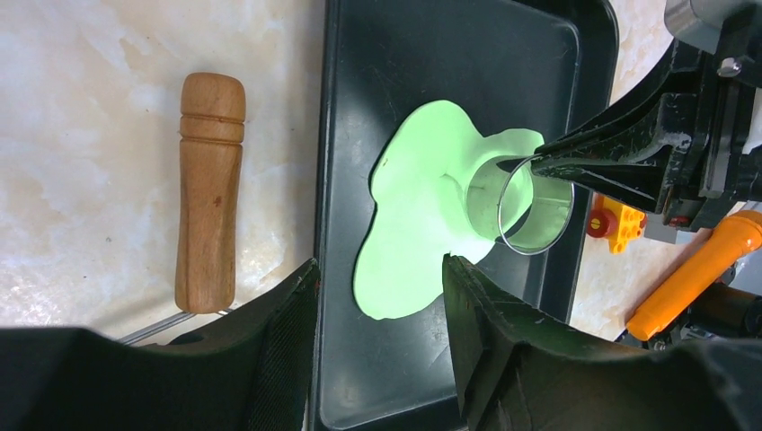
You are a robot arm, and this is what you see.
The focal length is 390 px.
To set a cup down as far from the black tray located at (514, 58) as possible, which side of the image should it go on, right or left?
left
To set a sponge in the same half of the image as the rolling pin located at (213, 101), should the robot put it in the left or right half?
left
